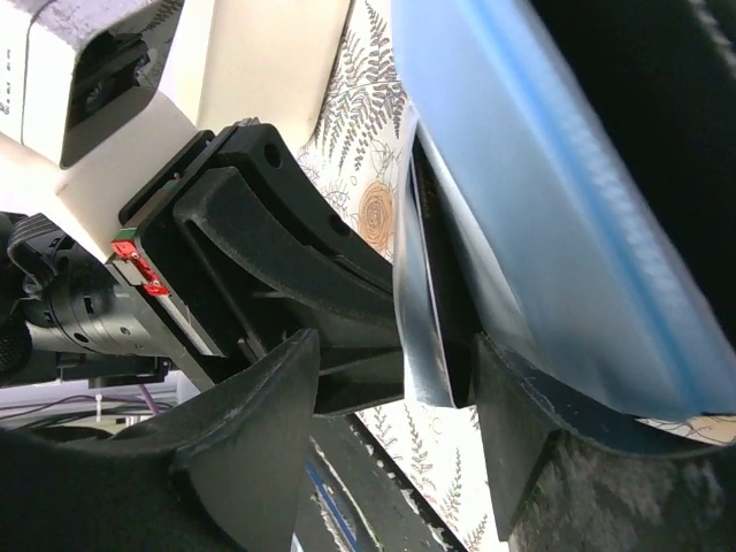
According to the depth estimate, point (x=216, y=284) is 0.15 metres from the camera.
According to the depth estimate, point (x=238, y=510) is 0.08 metres from the camera.
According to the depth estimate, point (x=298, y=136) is 0.34 metres from the camera.
